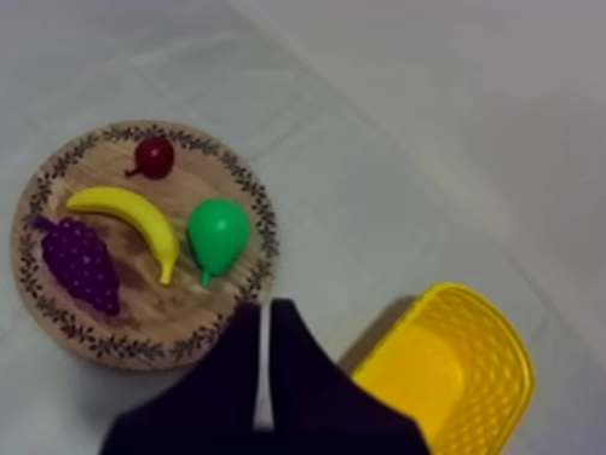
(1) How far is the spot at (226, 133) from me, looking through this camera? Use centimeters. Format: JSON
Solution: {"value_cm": 59.1}
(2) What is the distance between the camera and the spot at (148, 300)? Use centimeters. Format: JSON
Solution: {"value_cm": 47.3}
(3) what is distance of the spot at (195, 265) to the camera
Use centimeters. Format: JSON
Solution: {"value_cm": 50.5}
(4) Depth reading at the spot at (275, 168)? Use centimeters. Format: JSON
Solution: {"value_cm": 59.1}
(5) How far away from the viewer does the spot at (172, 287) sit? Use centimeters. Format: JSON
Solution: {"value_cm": 48.8}
